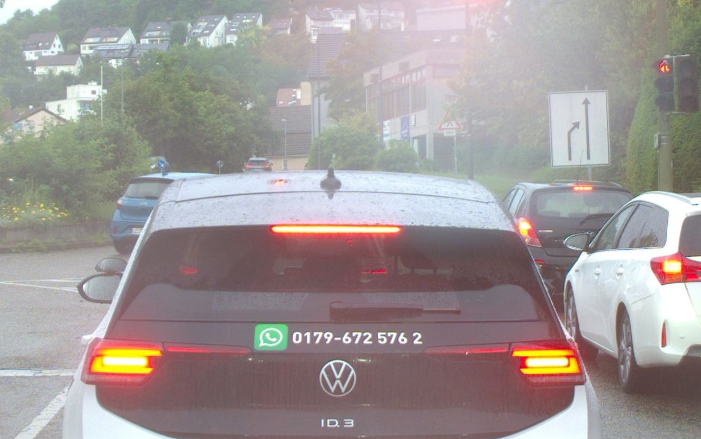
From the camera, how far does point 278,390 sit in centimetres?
575

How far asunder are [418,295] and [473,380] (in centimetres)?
31

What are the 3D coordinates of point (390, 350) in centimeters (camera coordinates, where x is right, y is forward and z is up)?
(12, 578, -39)

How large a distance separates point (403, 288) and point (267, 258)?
453 mm

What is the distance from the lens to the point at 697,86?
29.0 metres

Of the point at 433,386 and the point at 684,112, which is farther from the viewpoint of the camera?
the point at 684,112

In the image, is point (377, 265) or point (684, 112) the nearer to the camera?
point (377, 265)

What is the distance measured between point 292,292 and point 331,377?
0.29 m

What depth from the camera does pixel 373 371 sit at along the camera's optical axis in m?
5.75

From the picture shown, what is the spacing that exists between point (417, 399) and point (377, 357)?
173 mm

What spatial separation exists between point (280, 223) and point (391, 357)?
0.52 m

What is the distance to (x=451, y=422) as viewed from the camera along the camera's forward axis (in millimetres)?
5845

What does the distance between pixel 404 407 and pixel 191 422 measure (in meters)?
0.66

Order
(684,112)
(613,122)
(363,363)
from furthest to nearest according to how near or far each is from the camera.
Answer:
(613,122) > (684,112) > (363,363)

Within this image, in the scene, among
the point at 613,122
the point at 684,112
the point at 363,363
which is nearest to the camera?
the point at 363,363

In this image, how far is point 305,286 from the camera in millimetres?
5804

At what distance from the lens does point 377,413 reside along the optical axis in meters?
5.79

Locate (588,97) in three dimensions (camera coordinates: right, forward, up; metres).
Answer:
(5.04, 41.05, 2.55)

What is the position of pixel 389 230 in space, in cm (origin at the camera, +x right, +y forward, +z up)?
(12, 578, -3)

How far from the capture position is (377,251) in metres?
5.75

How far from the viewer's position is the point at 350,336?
19.0 feet

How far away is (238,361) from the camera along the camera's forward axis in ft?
19.0

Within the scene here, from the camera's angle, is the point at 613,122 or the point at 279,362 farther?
the point at 613,122
